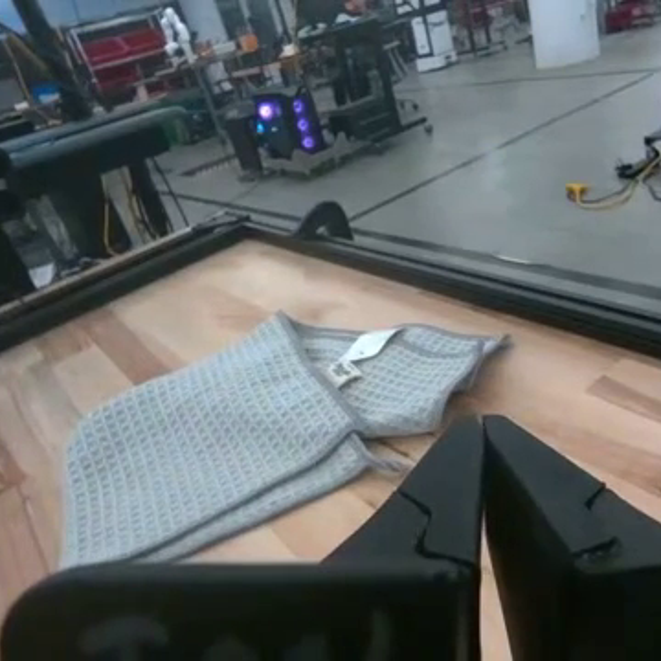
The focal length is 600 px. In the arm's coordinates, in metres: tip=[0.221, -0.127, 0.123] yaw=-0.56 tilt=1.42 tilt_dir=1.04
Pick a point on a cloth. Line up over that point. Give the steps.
Cloth: at (228, 441)
Going straight down, the gripper lands: below the picture
Gap right in the picture ≈ -0.159 m
Gap up in the picture ≈ 0.204 m
Picture right, in the arm's axes = (cos(yaw), sin(yaw)) = (cos(-0.56), sin(-0.56)) = (0.847, -0.531)
Picture up, in the arm's axes = (-sin(yaw), cos(yaw)) = (0.531, 0.847)
Move = gap right × picture right + gap up × picture up = -0.159 × (0.847, -0.531) + 0.204 × (0.531, 0.847) = (-0.026, 0.257) m
Goal = tip + move = (0.221, -0.127) + (-0.026, 0.257) = (0.195, 0.130) m
Distance to move = √((-0.026)² + 0.257²) = 0.258 m
Lined up before moving (within 0.02 m)? 0.258 ≥ 0.02, so no
